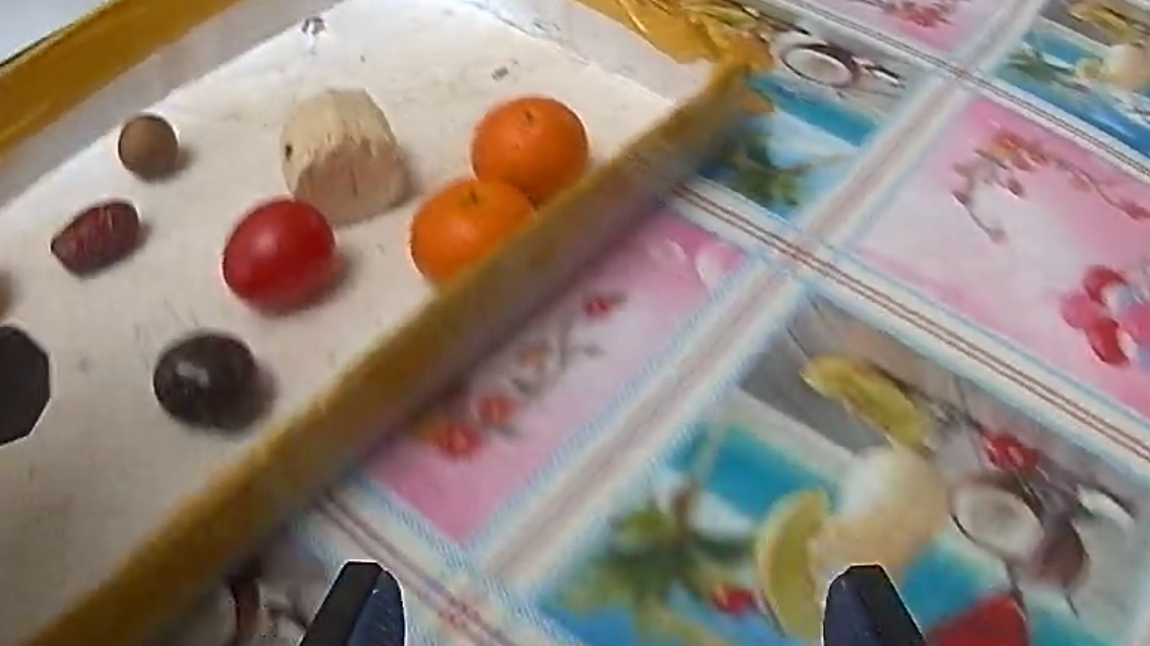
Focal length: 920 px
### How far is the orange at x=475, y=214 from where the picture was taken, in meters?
approximately 0.24 m

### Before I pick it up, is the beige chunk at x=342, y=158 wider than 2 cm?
yes

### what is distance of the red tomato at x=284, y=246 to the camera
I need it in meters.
approximately 0.24 m

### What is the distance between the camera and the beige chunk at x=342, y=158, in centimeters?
approximately 26 cm

